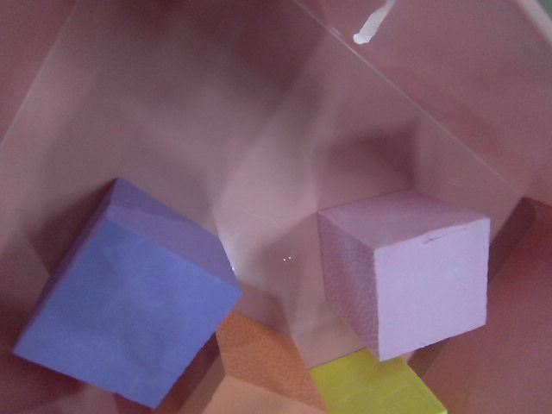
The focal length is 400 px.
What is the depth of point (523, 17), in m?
0.124
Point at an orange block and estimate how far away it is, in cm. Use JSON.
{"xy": [250, 370], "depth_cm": 18.5}
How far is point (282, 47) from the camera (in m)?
0.199
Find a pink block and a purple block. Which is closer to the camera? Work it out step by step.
Pink block: pixel (405, 254), depth ~ 18.0 cm
Purple block: pixel (144, 286), depth ~ 14.8 cm
Comparison: 14.8 < 18.0
Answer: purple block
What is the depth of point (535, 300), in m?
0.259
